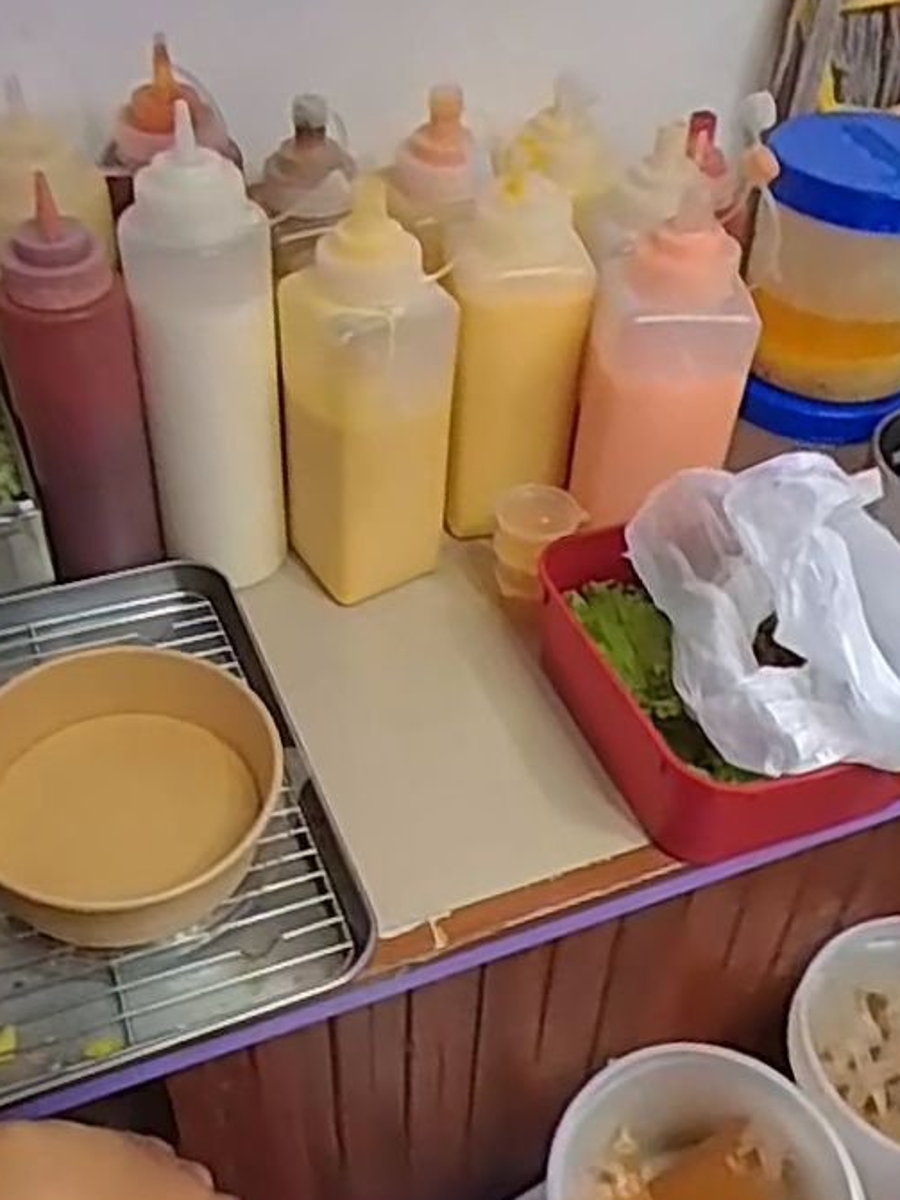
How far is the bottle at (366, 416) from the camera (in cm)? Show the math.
Edges: (361, 176), (383, 592)
Physical size ≈ 24.0 cm
Apparent size = √((383 − 361)² + (592 − 176)²) = 417 px
Focal length ≈ 1140 px
Depth = focal length × physical size ÷ apparent size = 1140 × 24.0 ÷ 417 = 65.6 cm
